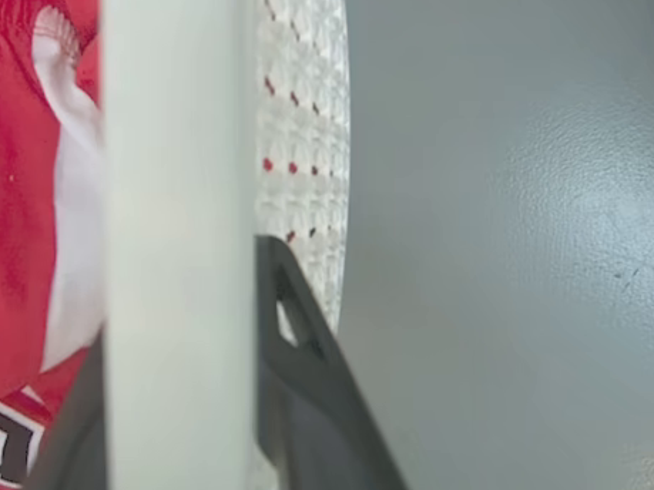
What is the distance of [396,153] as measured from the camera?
0.191 metres

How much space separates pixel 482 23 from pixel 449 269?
0.208 ft

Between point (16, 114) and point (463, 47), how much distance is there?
0.114 meters

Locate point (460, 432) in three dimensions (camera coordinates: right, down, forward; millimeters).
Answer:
(34, 48, 193)

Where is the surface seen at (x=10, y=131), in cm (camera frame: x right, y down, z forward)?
(-7.2, -2.6, 15.1)

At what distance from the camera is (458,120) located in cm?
18.7

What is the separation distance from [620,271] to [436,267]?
0.136 feet

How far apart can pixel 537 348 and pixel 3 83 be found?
0.478 ft

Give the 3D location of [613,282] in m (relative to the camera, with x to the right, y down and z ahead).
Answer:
(0.067, 0.008, 0.181)

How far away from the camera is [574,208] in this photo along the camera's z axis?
7.14 inches

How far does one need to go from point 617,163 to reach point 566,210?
1.6 centimetres

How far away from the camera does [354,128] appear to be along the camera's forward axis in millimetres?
193

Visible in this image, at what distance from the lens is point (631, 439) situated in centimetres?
18.2

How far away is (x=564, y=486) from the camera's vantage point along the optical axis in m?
0.187

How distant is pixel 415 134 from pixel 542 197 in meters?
0.034

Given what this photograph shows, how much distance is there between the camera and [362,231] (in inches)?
7.70

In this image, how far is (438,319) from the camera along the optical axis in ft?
0.630

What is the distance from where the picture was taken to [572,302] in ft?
0.602
